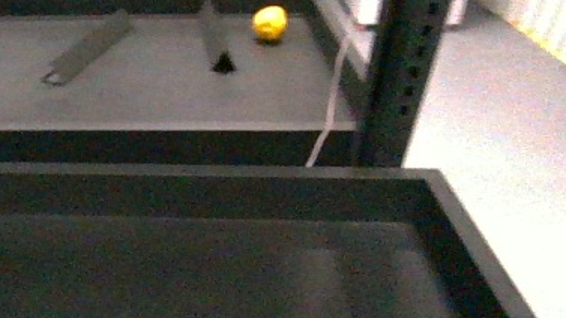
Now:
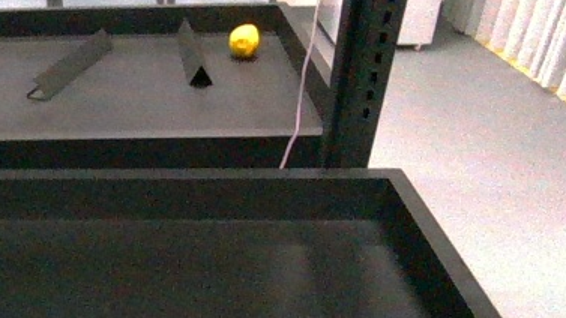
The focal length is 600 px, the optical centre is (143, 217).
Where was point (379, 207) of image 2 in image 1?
[414, 210]
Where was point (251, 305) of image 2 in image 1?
[277, 315]
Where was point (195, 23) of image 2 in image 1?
[218, 3]
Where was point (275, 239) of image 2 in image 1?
[302, 242]
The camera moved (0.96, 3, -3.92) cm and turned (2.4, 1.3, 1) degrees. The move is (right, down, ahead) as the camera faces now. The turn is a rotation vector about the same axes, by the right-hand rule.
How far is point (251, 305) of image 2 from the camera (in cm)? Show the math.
Match in image 1: (277, 315)
Lens distortion: small
With the camera's turn undone = (277, 315) rotated by (-2.4, -1.3, -1) degrees = (266, 338)
Parallax in y = 338 - 305 = 33 px
Pixels from centre = 338 - 217 = 121 px
Depth = (focal length × move down - pixels from centre × move ahead) / parallax = (600 × 3 - 121 × (-3.92)) / 33 = (1800 - (-474.32)) / 33 = 2274.32 / 33 = 68.9 cm
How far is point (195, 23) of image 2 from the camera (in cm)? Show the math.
Match in image 1: (218, 3)
Lens distortion: small
With the camera's turn undone = (218, 3) rotated by (-2.4, -1.3, -1) degrees = (200, 30)
Parallax in y = 30 - 23 = 7 px, too small to triangulate
Depth ≈ 149.2 cm
